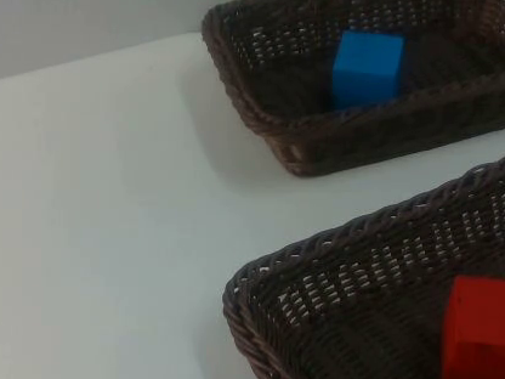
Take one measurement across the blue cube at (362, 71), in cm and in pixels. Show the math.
True size: about 5.1 cm
Edges: (333, 68), (399, 75)
Size in pixels = sqrt((399 - 333)^2 + (75 - 68)^2) = 66 px
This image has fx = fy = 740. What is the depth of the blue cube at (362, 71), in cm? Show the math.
Depth = focal length * true size / size in pixels = 740 * 5.1 / 66 = 57.2 cm
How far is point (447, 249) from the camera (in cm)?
51.0
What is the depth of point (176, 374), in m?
0.484
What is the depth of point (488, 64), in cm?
66.1
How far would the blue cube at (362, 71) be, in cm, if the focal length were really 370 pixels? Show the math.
Depth = focal length * true size / size in pixels = 370 * 5.1 / 66 = 28.6 cm
